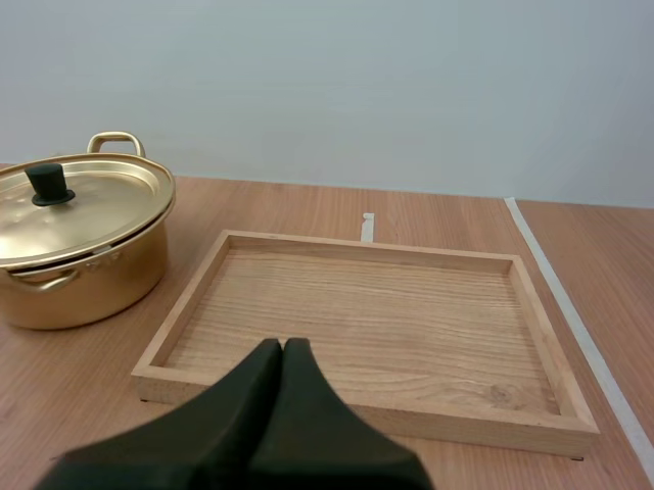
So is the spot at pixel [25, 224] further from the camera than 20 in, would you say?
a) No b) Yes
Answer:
a)
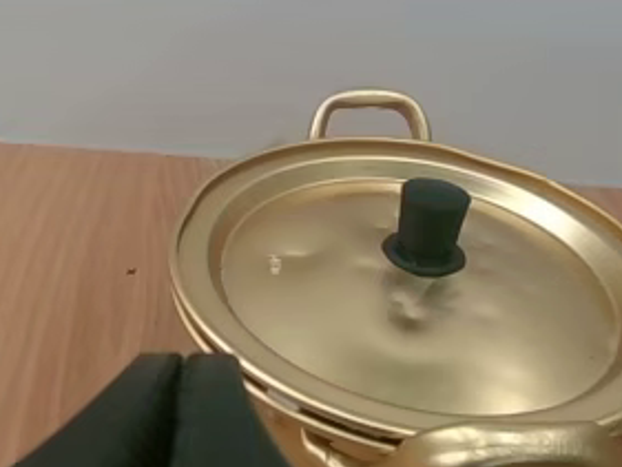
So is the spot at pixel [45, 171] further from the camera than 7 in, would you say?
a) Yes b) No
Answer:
a)
